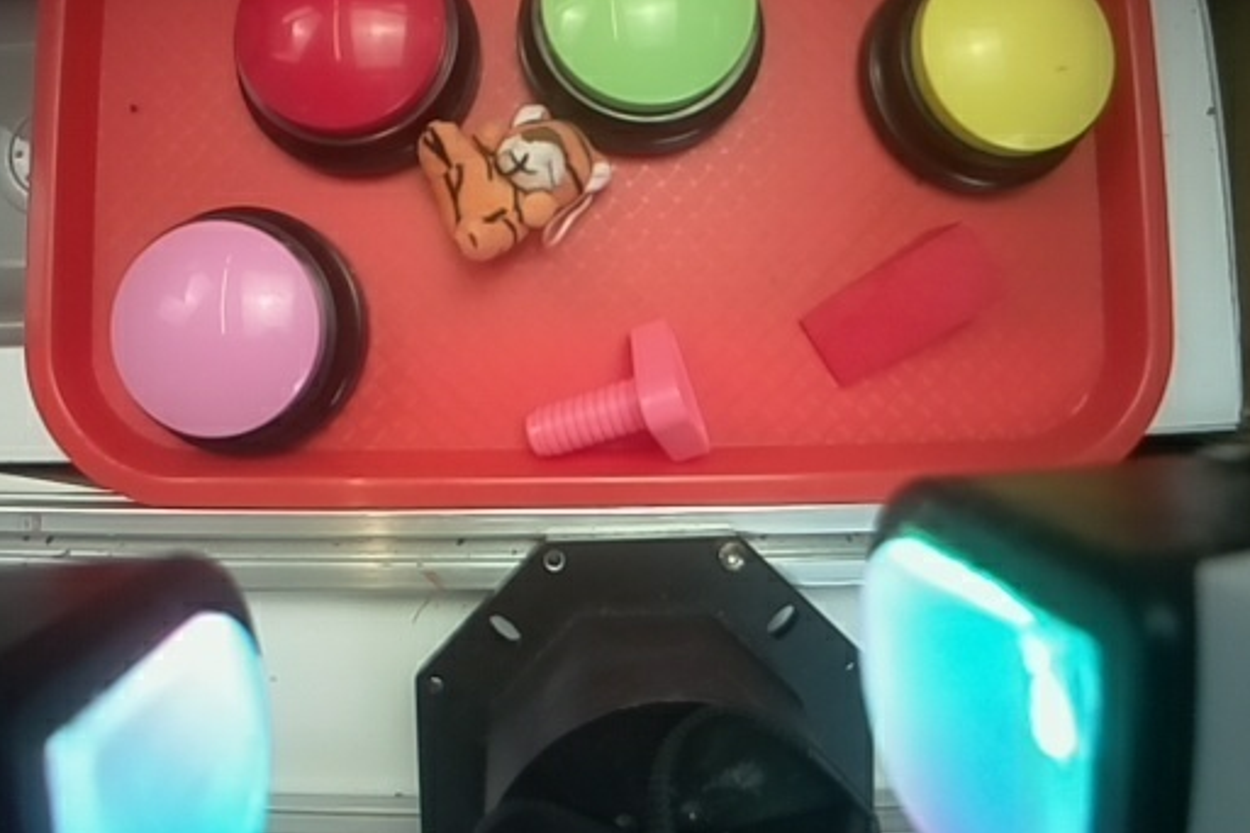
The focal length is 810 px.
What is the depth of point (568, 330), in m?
0.288
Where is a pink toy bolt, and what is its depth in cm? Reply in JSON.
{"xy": [625, 405], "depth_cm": 26.1}
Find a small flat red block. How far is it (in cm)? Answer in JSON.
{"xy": [897, 303], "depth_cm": 27.9}
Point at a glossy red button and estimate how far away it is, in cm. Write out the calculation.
Location: (344, 30)
Endpoints: (235, 38), (459, 38)
Apparent size = 459 - 235 = 224 px
Actual size: about 7.3 cm
Distance = focal length * actual size / apparent size = 810 * 7.3 / 224 = 26.4 cm
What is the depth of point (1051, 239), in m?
0.293
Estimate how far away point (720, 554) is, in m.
0.263
